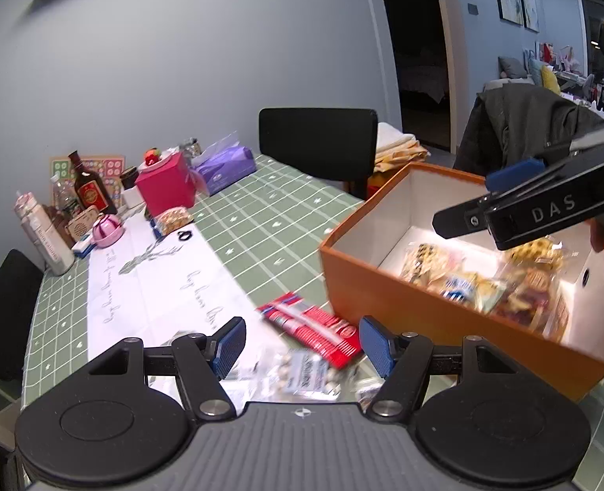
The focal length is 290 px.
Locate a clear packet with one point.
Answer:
(305, 373)

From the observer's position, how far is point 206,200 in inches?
27.53

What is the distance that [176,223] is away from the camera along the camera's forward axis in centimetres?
60.7

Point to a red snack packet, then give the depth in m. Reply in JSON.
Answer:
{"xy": [317, 328], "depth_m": 0.319}

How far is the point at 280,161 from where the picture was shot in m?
0.86

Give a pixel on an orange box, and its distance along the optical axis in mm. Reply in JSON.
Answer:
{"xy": [399, 301], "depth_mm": 247}

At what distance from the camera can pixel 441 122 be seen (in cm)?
264.2

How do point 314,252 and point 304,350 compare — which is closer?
point 304,350

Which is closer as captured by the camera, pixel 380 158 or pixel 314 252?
pixel 314 252

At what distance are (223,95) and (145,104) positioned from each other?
27.0cm

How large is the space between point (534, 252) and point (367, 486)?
34.9 centimetres

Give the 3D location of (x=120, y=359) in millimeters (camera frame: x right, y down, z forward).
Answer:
(-59, 37, 78)

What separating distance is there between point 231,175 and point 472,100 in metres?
2.14

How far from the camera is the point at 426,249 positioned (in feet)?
1.24

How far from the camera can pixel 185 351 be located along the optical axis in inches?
3.45

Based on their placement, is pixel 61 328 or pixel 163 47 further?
pixel 163 47

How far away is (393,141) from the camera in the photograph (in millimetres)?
975

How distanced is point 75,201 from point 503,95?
4.140ft

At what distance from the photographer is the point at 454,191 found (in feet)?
1.19

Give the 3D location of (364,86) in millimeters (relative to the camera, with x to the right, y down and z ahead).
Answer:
(284, -732, 1192)
